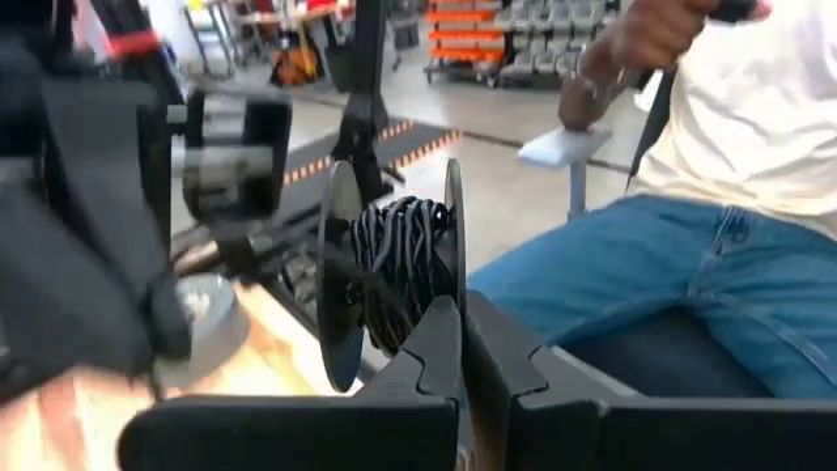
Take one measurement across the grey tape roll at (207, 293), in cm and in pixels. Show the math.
Actual span ~ 12.7 cm
Edge pixels: (192, 384), (221, 277)
Apparent span = sqrt((221 - 192)**2 + (384 - 277)**2) = 111 px
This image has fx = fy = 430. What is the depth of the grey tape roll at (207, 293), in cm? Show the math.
Depth = focal length * actual span / apparent span = 430 * 12.7 / 111 = 49.2 cm
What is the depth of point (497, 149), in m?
2.632
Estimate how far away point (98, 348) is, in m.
0.077
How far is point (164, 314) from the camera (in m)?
0.081
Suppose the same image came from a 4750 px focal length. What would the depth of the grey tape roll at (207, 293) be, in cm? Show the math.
Depth = focal length * actual span / apparent span = 4750 * 12.7 / 111 = 543.5 cm
